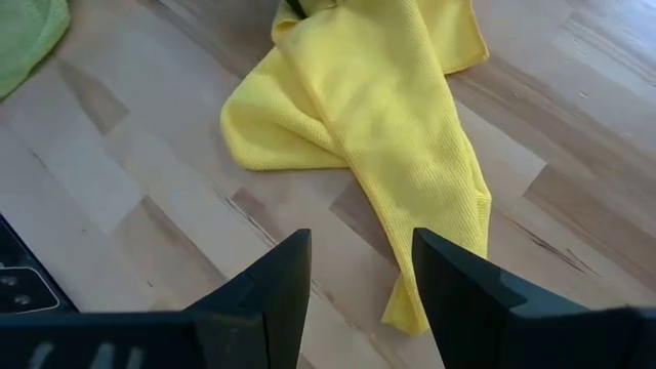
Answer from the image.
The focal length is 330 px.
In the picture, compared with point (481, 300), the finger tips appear higher.
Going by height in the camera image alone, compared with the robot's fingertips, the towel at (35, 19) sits higher.
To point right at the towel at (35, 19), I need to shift 29 cm left and 9 cm up.
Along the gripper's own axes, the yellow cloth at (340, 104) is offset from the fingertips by 1 cm left, 3 cm up and 16 cm forward.
